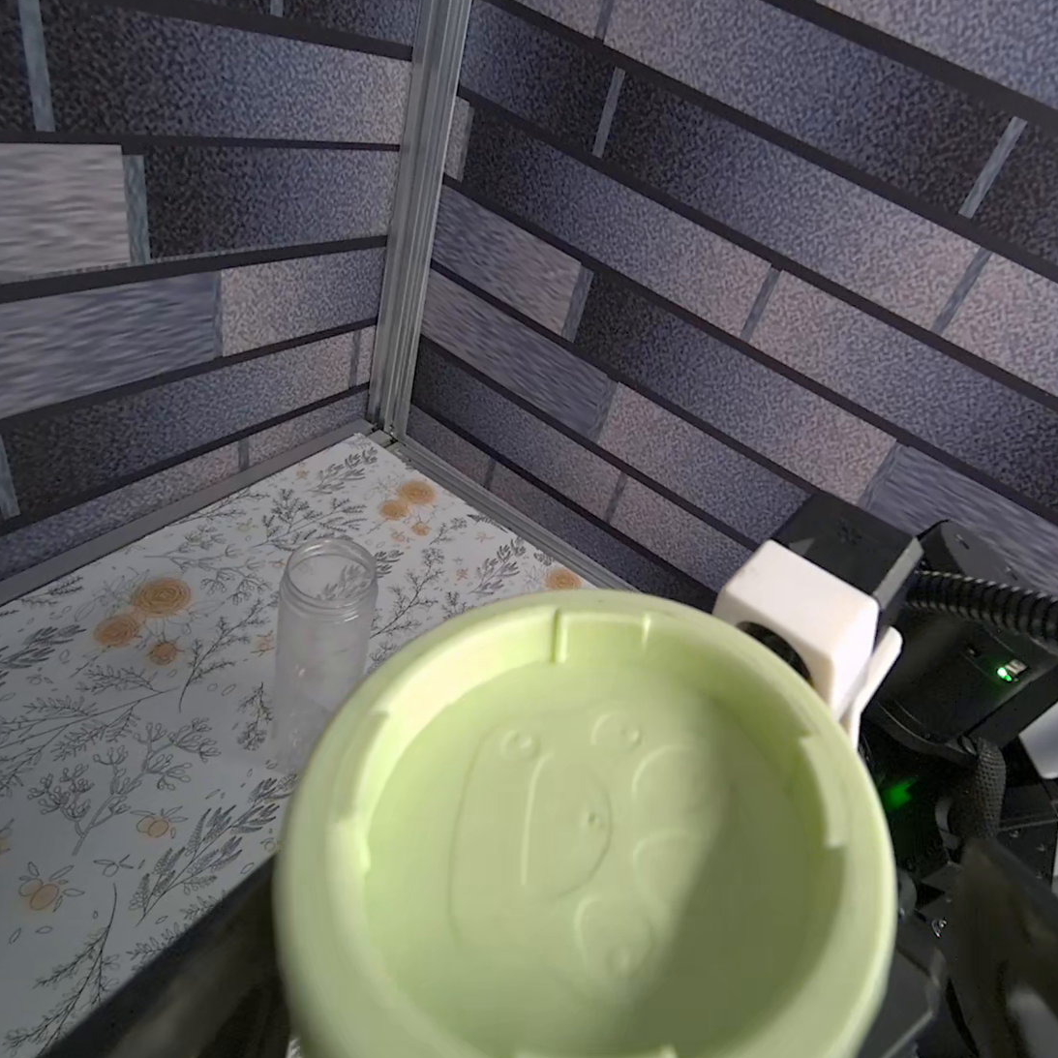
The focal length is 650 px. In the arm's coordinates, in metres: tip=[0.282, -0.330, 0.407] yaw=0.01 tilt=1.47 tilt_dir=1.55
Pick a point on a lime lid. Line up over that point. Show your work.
Lime lid: pixel (595, 852)
Spot straight below the gripper: (628, 870)
Error right in the picture ≈ -0.008 m
Error up in the picture ≈ -0.006 m (measured in the arm's xy plane; from this camera angle, the point appears above the landing spot)
Picture right, in the arm's axes = (cos(yaw), sin(yaw)) = (cos(0.01), sin(0.01)) = (1.000, 0.010)
Picture up, in the arm's axes = (-sin(yaw), cos(yaw)) = (-0.010, 1.000)
Move = error right · picture right + error up · picture up = -0.008 · (1.000, 0.010) + (-0.006) · (-0.010, 1.000) = (-0.008, -0.006) m
Target = tip + move = (0.282, -0.330) + (-0.008, -0.006) = (0.274, -0.336) m
Distance to move = √((-0.008)² + (-0.006)²) = 0.010 m
Lined up before moving (within 0.02 m)? 0.010 < 0.02, so yes
